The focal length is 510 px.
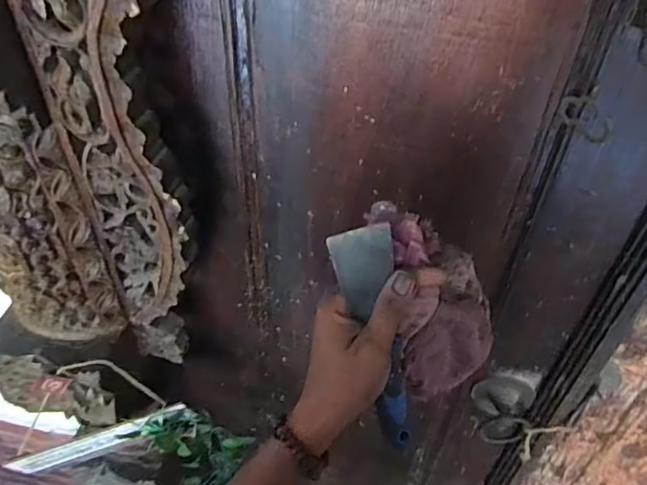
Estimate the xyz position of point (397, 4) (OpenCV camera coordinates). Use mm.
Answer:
(65, -209, 448)

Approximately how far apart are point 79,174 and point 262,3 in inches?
9.98

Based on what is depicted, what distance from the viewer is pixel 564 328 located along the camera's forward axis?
2.143ft

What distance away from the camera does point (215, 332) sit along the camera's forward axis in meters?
0.843

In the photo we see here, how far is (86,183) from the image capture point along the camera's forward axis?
1.794 feet

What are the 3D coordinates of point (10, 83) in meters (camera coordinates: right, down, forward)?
(-0.258, -0.131, 0.443)

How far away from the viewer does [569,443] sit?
941 millimetres

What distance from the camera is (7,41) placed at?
430mm

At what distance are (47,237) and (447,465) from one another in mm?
786

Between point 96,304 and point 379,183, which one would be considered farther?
point 96,304

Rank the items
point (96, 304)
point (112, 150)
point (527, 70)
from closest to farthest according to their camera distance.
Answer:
point (527, 70)
point (112, 150)
point (96, 304)

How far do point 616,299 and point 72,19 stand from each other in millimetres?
610

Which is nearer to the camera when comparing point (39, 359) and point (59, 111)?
point (59, 111)

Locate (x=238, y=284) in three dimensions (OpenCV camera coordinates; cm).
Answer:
(-12.1, 6.0, 74.9)

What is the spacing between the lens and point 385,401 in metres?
0.415

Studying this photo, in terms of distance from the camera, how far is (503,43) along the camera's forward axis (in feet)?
1.465

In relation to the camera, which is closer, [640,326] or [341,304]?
[341,304]

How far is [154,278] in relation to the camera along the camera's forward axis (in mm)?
641

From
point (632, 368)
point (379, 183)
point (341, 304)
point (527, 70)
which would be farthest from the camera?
point (632, 368)

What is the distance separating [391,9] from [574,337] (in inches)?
18.43

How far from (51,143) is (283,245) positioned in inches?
11.15

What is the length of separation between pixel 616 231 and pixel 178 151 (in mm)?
503

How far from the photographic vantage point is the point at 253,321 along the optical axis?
2.622 ft
